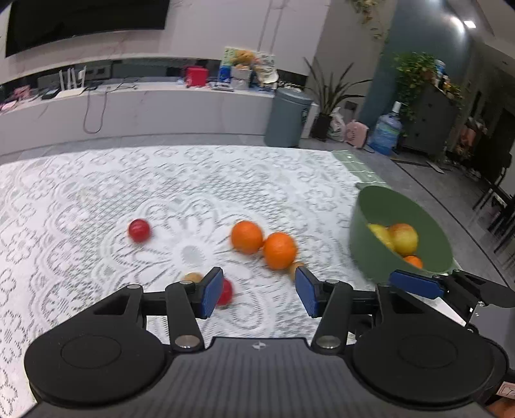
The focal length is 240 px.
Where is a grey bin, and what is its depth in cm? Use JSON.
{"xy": [290, 106], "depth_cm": 140.1}
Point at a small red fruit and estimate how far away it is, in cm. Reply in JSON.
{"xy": [138, 228], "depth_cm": 27.9}
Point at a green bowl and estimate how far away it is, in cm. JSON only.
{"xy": [379, 205], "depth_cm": 40.6}
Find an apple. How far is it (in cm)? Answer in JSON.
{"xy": [405, 237], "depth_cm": 34.4}
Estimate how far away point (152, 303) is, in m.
0.089
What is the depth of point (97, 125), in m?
1.187
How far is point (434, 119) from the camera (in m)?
2.216
